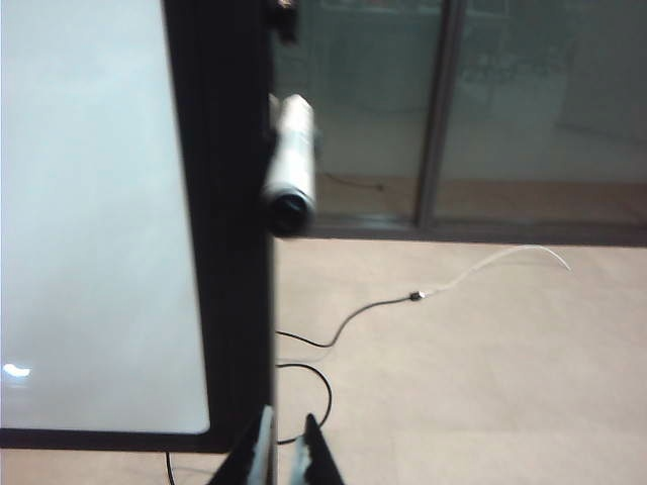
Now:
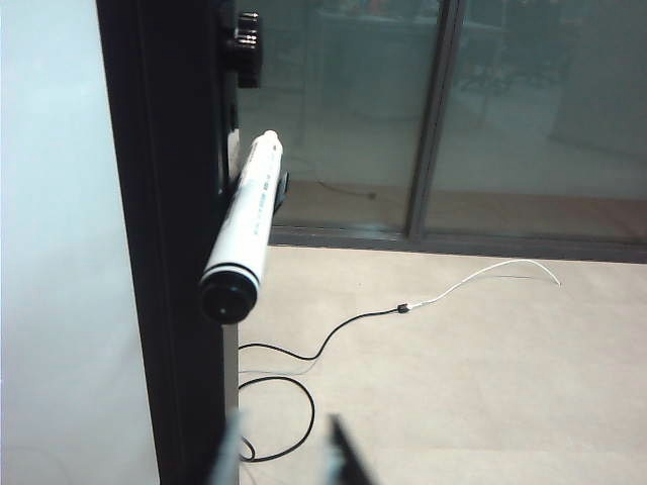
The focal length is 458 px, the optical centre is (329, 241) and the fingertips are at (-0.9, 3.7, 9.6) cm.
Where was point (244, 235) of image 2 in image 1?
[300, 171]
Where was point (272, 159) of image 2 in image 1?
[306, 116]
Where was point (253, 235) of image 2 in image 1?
[307, 171]
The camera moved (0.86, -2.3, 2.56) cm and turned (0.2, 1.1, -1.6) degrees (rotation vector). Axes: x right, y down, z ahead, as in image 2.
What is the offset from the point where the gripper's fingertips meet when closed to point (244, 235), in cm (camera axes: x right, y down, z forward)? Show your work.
In image 1: (300, 171)
Lens distortion: small
Corrected for the turn = (300, 171) rotated by (-0.2, -1.1, 1.6) degrees = (293, 172)
Parallax in y = 172 - 235 = -63 px
Pixels from centre = 172 - 241 = -69 px
Depth = (focal length · move down - pixels from centre · move ahead) / parallax = (458 · (-2.3) - (-69) · 2.56) / (-63) = (-1053.4 - (-176.64)) / (-63) = -876.76 / (-63) = 13.9 cm
Right of the camera = (x - centre x) · depth / focal length = (244 - 329) · 13.9 / 458 = -2.6 cm
Down from the camera = (y - centre y) · depth / focal length = (235 - 241) · 13.9 / 458 = -0.2 cm
Offset = (right, down, depth) - fingertips = (-2.6, -0.2, 13.9) - (-0.9, 3.7, 9.6) = (-1.7, -3.9, 4.3) cm
If I closed now, would that point be between the fingertips? no
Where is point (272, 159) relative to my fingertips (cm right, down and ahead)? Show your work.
In image 1: (306, 116)
Lens distortion: small
Corrected for the turn = (306, 116) rotated by (-0.2, -1.1, 1.6) degrees = (301, 117)
Parallax in y = 117 - 159 = -42 px
Pixels from centre = 117 - 241 = -124 px
Depth = (focal length · move down - pixels from centre · move ahead) / parallax = (458 · (-2.3) - (-124) · 2.56) / (-42) = (-1053.4 - (-317.44)) / (-42) = -735.96 / (-42) = 17.5 cm
Right of the camera = (x - centre x) · depth / focal length = (272 - 329) · 17.5 / 458 = -2.2 cm
Down from the camera = (y - centre y) · depth / focal length = (159 - 241) · 17.5 / 458 = -3.1 cm
Offset = (right, down, depth) - fingertips = (-2.2, -3.1, 17.5) - (-0.9, 3.7, 9.6) = (-1.3, -6.8, 7.9) cm
If I closed now, would that point be between the fingertips? no
